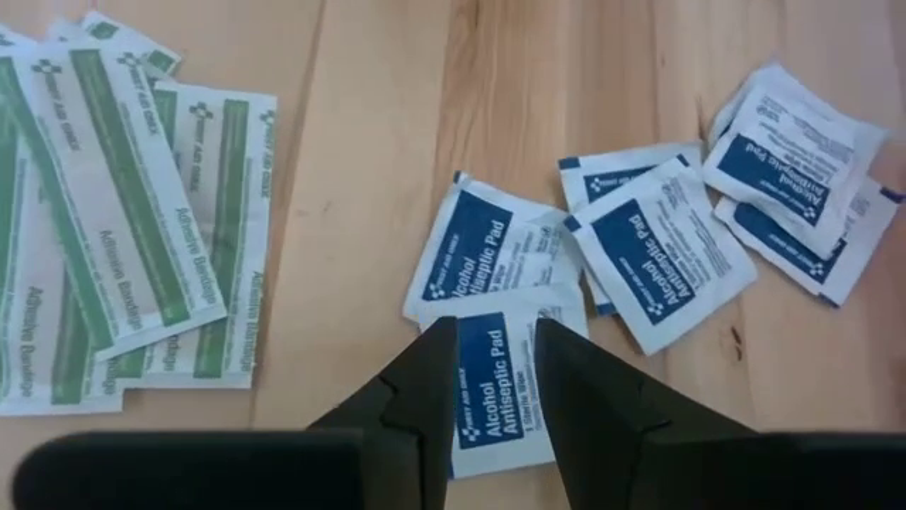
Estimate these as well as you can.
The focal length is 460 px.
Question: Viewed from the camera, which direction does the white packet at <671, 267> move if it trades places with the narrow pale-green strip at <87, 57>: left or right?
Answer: Left.

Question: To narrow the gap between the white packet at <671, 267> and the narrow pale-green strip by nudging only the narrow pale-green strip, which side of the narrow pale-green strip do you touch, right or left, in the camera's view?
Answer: Left.

